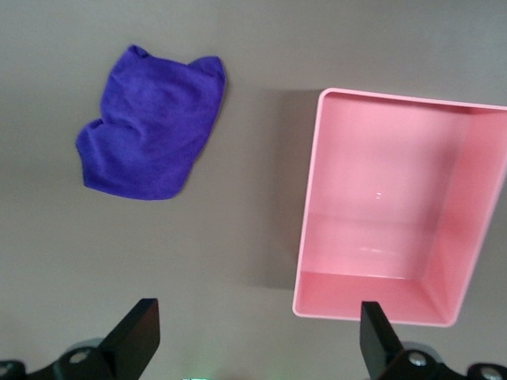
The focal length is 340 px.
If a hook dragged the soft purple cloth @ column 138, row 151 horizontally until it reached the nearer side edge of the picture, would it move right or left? Left
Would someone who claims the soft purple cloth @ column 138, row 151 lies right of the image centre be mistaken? Yes
